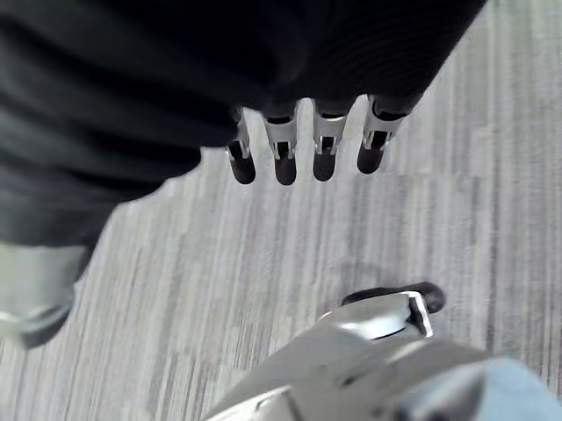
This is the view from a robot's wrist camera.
Who's closer to the camera, pixel (x=72, y=196) or pixel (x=233, y=239)? Answer in JSON.
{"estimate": "pixel (x=72, y=196)"}
Checking: how far is pixel (x=38, y=294) from my camera right now in cm? Answer in JSON.
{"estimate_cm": 12.4}
Distance, pixel (x=173, y=268) to pixel (x=316, y=230) in cm? Answer in JSON.
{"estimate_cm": 41.1}
Of pixel (x=173, y=268) and pixel (x=428, y=159), which is a longer way from the camera? Answer in JSON.
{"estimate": "pixel (x=173, y=268)"}
As seen in the photo, which lies farther from the camera: pixel (x=316, y=230) or pixel (x=252, y=403)? Answer in JSON.
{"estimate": "pixel (x=316, y=230)"}
